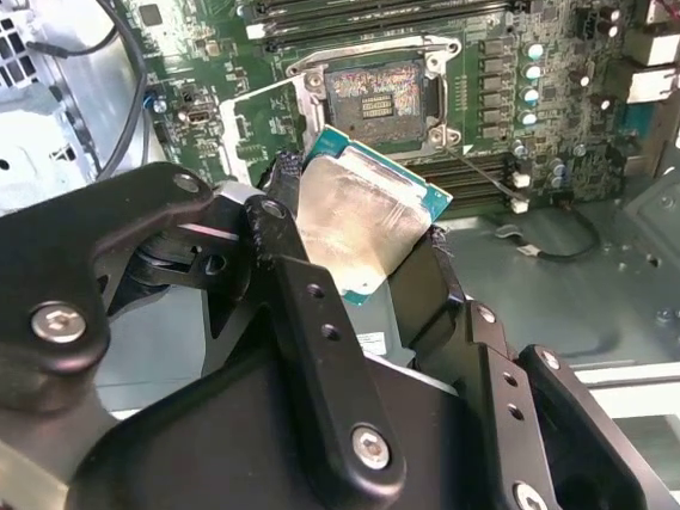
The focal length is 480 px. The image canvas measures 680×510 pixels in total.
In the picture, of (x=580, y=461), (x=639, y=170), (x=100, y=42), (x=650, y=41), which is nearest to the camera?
(x=580, y=461)

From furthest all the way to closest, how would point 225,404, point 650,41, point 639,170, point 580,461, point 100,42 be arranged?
point 639,170 > point 100,42 > point 650,41 > point 580,461 > point 225,404

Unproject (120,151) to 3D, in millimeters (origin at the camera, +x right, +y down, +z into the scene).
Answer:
(-120, -57, 252)

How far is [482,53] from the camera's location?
10.79 inches

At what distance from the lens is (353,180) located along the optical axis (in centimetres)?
13.6

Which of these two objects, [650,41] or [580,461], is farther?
[650,41]

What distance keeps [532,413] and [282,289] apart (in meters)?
0.051

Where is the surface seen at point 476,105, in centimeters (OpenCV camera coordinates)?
(8.4, -9.2, 29.3)

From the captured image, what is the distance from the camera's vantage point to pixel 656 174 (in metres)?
0.287

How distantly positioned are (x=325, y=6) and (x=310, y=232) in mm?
171

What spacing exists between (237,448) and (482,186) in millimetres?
295

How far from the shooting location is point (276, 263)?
9.0 centimetres

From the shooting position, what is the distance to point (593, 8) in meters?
0.260

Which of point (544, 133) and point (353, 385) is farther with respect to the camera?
point (544, 133)

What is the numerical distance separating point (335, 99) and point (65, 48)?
16.9 cm

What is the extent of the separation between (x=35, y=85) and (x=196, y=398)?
25.1 centimetres

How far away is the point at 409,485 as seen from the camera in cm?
6.8

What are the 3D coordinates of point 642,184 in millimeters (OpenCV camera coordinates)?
(187, -44, 297)

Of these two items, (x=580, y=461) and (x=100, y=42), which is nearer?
(x=580, y=461)

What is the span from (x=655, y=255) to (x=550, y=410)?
0.199 m

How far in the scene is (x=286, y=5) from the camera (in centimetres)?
25.5

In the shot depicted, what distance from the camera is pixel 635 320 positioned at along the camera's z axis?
0.250m

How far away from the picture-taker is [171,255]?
0.327 feet
